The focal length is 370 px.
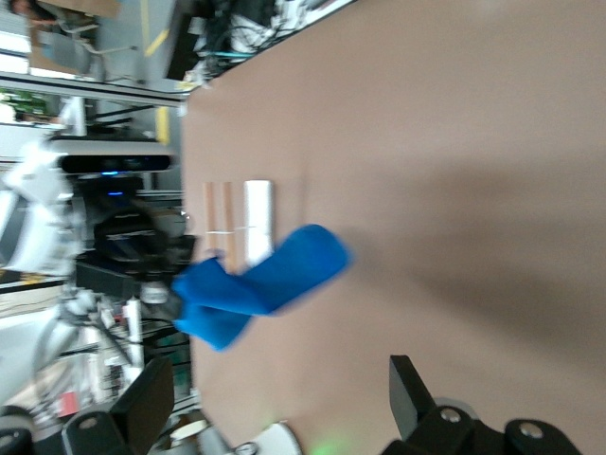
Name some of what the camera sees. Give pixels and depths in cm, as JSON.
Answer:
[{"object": "towel", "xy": [270, 280], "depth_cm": 44.2}]

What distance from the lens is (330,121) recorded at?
2.342 ft

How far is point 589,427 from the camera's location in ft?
1.339

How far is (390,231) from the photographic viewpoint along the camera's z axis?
618mm

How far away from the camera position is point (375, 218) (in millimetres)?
643

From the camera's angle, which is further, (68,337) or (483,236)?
(68,337)

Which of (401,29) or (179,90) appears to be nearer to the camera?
(401,29)

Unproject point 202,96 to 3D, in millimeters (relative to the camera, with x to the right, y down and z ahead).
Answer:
(-341, -438, 1205)

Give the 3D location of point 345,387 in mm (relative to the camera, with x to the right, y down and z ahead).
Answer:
(80, 320, 738)

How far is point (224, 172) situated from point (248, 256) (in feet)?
0.909

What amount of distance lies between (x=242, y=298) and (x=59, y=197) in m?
0.250

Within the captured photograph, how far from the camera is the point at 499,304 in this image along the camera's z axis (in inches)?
18.86

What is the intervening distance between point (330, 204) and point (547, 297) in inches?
15.93

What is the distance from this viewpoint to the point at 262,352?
3.284ft

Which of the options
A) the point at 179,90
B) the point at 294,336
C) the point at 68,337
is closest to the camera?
the point at 68,337

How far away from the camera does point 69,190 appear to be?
411 mm

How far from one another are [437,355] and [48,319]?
637 millimetres

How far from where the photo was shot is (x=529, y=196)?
1.444ft
